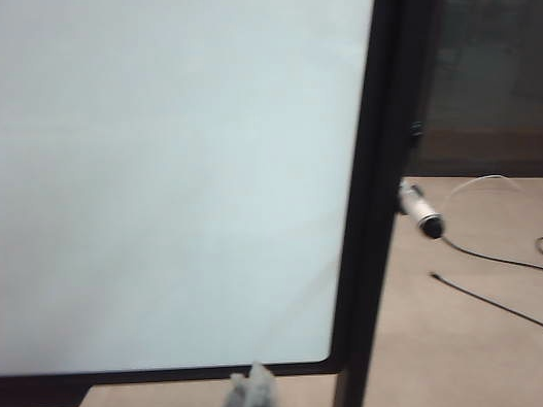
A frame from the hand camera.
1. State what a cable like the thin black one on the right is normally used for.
It is normally used to carry power or signals between devices.
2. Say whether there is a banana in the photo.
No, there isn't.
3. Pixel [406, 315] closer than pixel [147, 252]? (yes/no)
no
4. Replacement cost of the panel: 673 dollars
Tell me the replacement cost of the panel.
673 dollars
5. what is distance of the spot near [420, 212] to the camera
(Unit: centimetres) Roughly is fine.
32
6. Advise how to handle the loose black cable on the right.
Pick it up gently without bending it sharply or yanking it.
